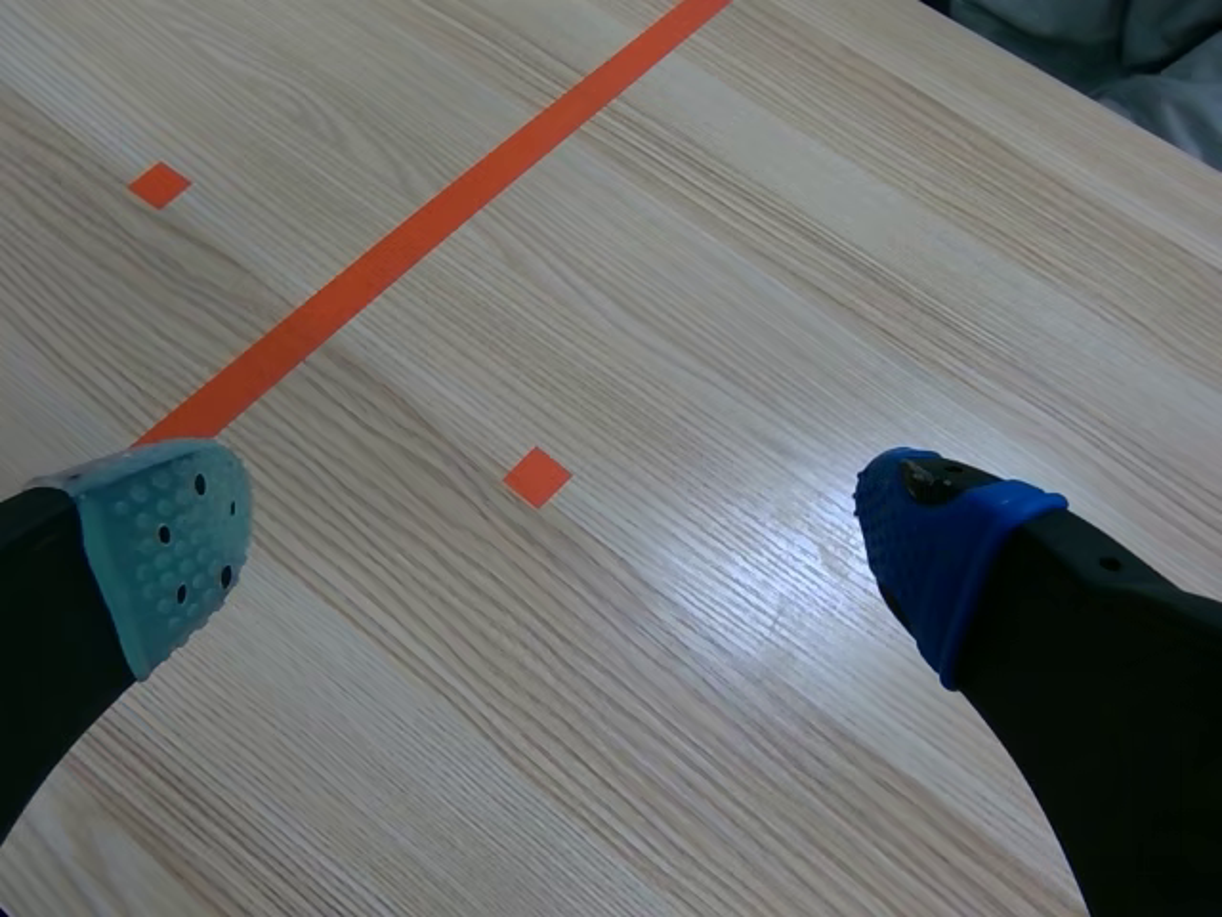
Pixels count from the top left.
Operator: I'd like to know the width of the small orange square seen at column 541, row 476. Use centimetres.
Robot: 1.9
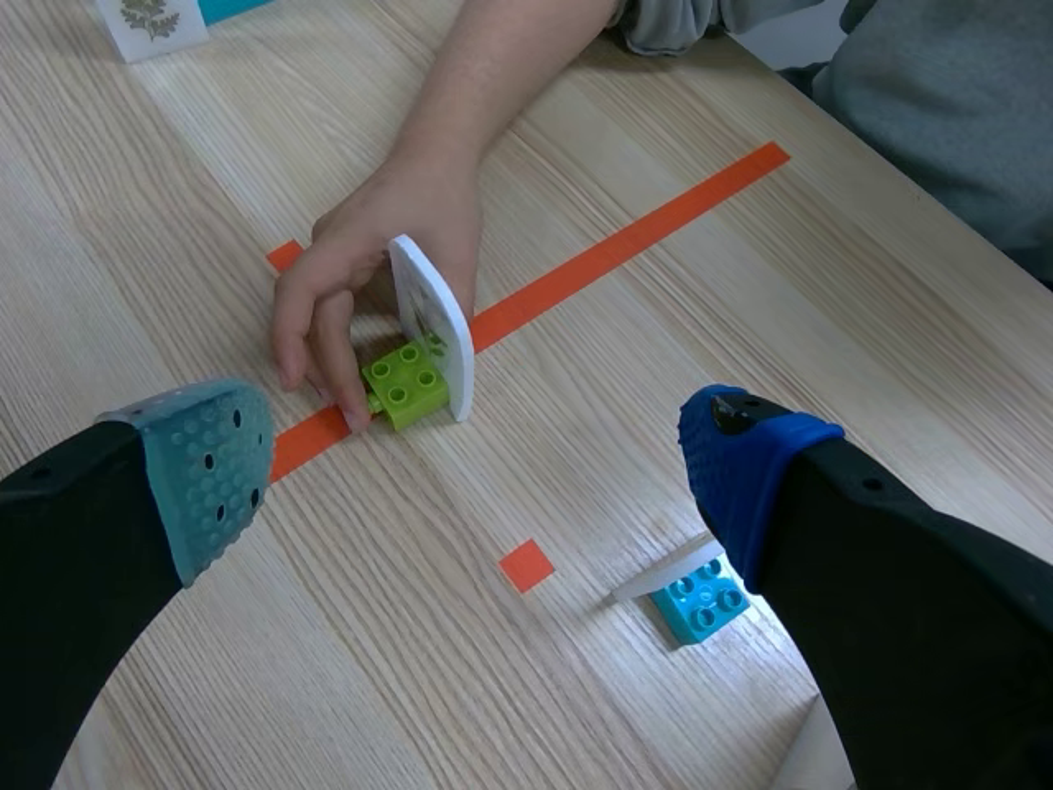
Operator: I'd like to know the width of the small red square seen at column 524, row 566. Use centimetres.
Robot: 2.0
